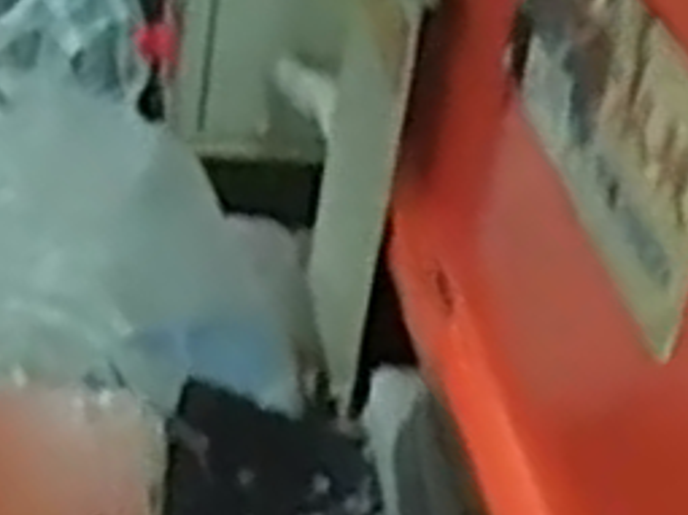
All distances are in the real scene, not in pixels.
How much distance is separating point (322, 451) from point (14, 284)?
22.0 centimetres

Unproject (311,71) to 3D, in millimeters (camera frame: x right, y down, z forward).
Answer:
(-26, -146, 1407)

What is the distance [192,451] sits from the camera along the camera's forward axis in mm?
925

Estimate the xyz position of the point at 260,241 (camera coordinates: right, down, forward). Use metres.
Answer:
(-0.074, -0.014, 1.563)

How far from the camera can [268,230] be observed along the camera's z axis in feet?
5.15

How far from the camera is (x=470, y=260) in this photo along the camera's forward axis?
1011 mm

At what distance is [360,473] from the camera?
3.226ft

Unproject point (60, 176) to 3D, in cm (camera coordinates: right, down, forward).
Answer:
(-18.5, -5.3, 115.9)

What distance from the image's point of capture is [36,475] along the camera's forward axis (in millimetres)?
889

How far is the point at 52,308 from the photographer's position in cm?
105.3

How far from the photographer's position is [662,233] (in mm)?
698

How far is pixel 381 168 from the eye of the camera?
106.9 centimetres

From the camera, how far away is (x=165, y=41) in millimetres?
1495

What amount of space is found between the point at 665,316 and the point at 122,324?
1.421 feet
